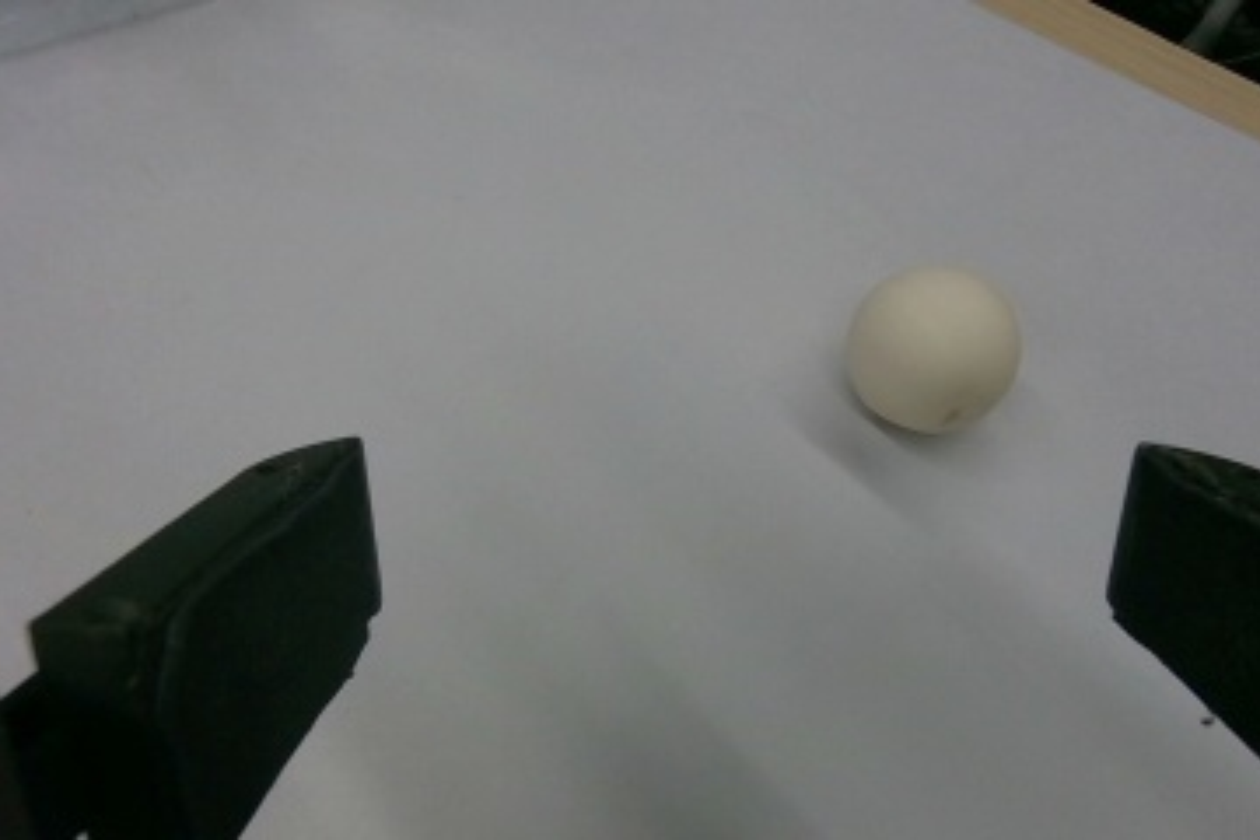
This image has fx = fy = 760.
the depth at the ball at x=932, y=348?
Roughly 16.8cm from the viewpoint.

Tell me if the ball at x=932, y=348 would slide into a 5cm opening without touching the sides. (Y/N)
Y

